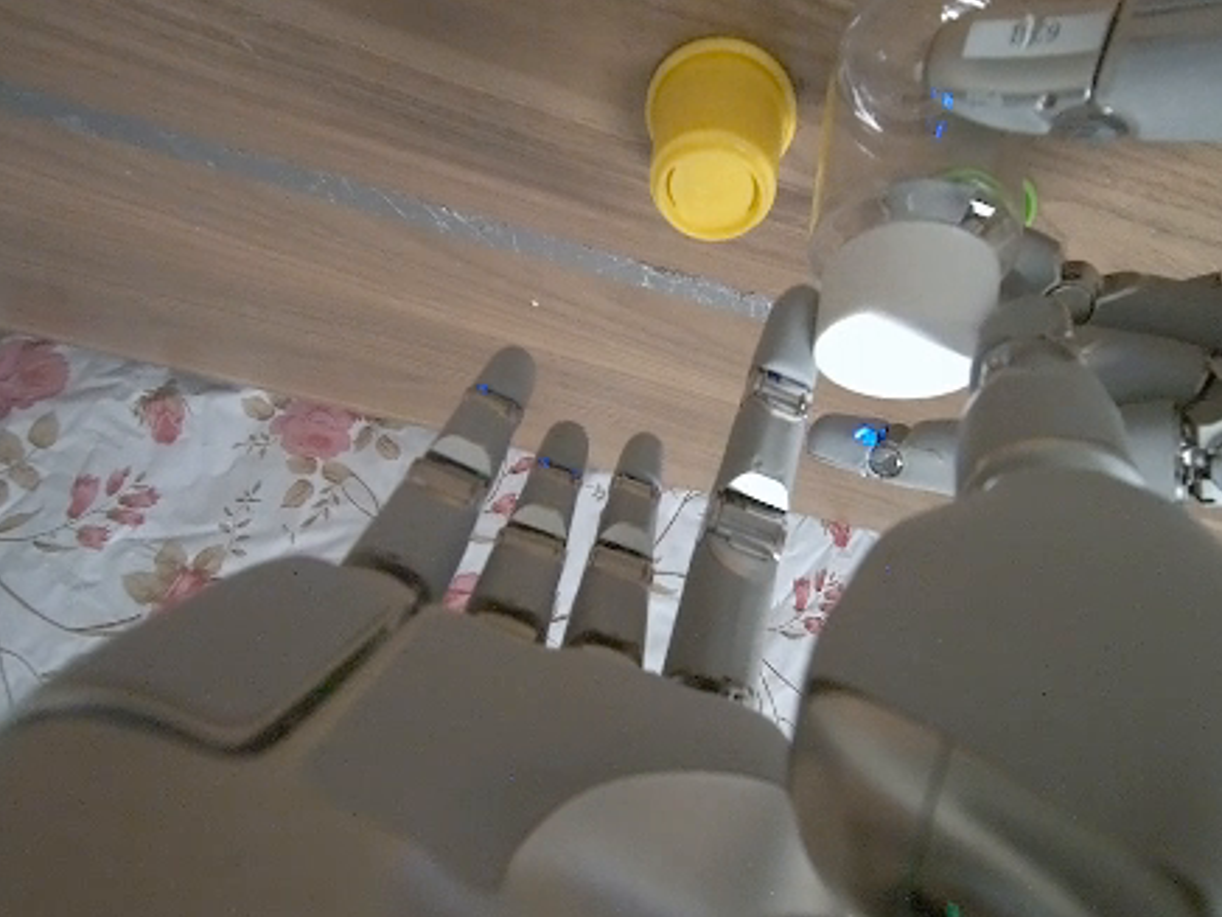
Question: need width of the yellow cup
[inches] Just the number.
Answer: 1.9

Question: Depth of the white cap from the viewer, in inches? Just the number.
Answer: 5.0

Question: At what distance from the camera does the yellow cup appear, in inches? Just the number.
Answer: 7.9

